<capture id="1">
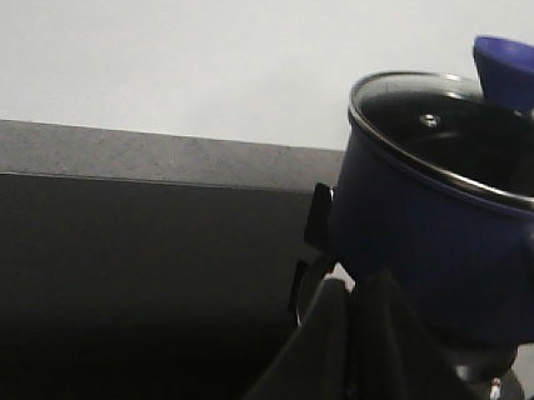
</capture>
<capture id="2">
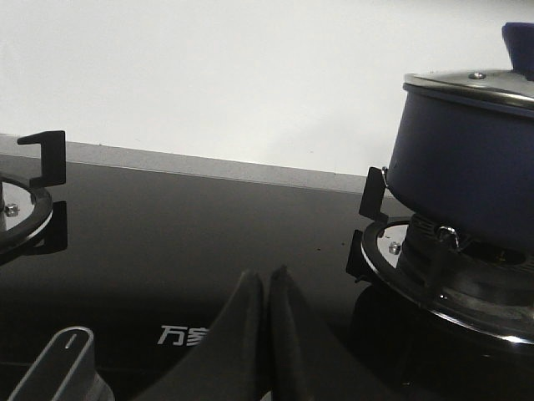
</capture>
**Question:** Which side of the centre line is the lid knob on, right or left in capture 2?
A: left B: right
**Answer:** B

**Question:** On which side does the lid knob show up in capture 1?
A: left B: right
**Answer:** B

